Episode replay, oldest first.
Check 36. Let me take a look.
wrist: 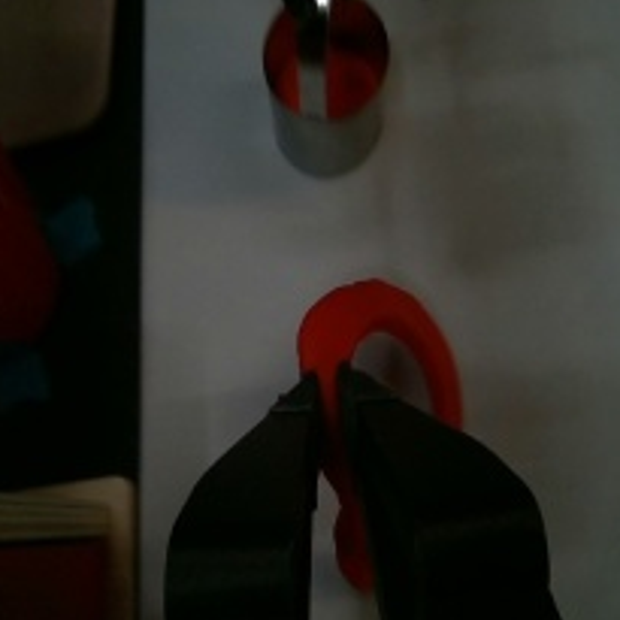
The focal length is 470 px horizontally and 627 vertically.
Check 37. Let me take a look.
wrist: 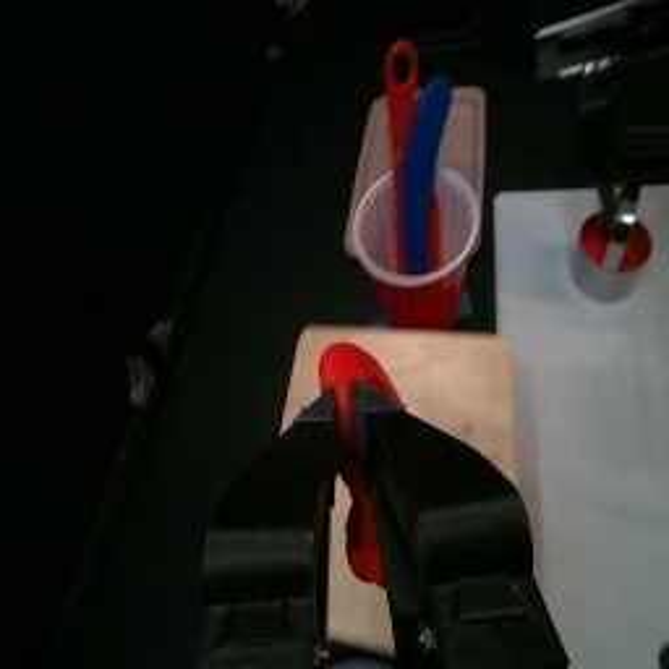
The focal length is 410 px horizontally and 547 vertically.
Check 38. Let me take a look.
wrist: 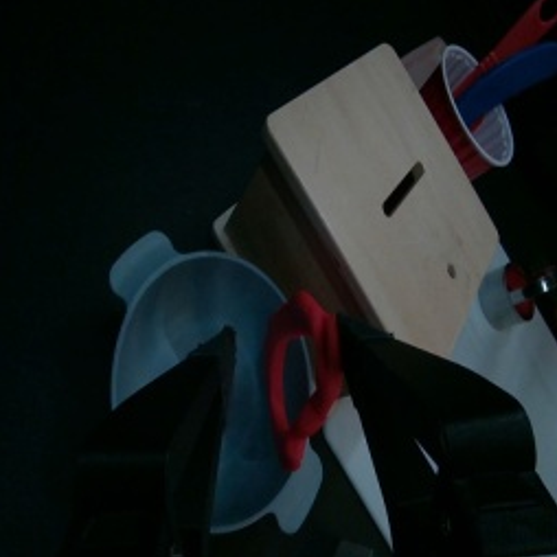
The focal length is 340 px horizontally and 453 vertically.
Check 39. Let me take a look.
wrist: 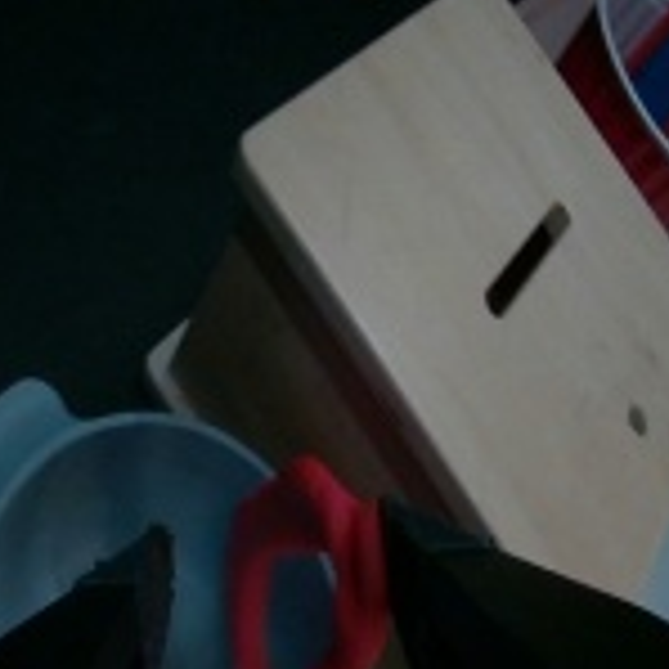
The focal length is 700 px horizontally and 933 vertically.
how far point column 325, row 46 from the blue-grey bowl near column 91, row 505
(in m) Around 0.284 metres, point to point.
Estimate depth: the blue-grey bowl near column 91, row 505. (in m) Somewhere near 0.247 metres.
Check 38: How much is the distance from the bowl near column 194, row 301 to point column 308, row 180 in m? About 0.109 metres apart.
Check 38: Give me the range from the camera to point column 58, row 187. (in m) I'd say 0.269 metres.
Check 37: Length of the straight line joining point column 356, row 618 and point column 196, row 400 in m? Somewhere around 0.320 metres.
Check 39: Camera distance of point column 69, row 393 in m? That's 0.291 metres.
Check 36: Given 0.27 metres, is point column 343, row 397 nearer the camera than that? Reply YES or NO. YES.
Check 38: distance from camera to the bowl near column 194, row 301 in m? It's 0.258 metres away.
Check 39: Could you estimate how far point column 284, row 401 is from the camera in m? I'd estimate 0.263 metres.
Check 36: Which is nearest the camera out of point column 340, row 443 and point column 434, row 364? It looks like point column 340, row 443 is nearer.
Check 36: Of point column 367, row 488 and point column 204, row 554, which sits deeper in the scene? Point column 367, row 488 is the farther one.
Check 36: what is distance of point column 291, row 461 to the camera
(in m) Around 0.091 metres.
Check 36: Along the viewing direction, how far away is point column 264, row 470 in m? That's 0.089 metres.
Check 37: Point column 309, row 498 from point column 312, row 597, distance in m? Best guess: 0.014 metres.
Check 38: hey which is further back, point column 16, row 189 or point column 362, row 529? It would be point column 362, row 529.
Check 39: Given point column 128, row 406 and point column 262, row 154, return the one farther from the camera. The more distant is point column 128, row 406.
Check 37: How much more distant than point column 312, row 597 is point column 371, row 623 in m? Close to 0.178 metres.
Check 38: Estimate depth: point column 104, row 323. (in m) Roughly 0.258 metres.
